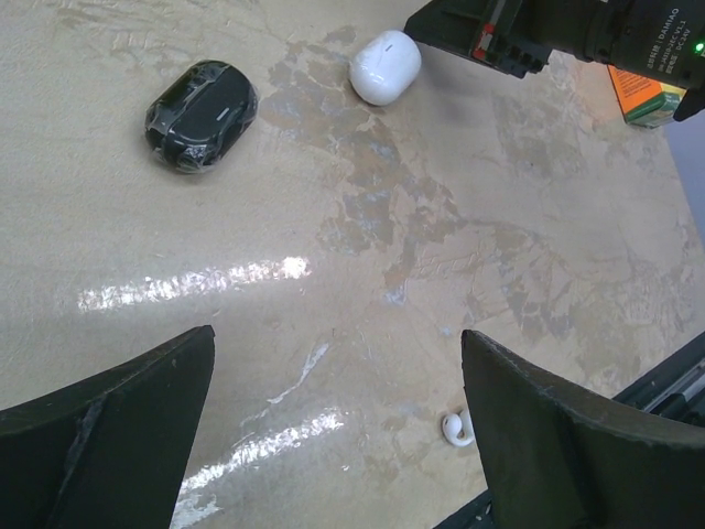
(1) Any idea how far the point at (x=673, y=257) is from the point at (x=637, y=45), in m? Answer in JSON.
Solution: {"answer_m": 0.400}
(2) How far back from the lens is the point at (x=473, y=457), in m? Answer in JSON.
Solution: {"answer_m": 0.284}
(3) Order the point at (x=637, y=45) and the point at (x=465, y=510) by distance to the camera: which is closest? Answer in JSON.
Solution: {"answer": "point at (x=637, y=45)"}
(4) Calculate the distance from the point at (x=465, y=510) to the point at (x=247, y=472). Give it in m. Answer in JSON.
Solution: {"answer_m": 0.149}
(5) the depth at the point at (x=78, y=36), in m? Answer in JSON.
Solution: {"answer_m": 0.207}
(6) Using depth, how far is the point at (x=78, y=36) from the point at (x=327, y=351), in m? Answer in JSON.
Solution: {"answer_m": 0.202}
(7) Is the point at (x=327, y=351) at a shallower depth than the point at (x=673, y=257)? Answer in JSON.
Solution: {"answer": true}
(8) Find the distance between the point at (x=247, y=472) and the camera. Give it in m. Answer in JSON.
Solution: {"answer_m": 0.205}
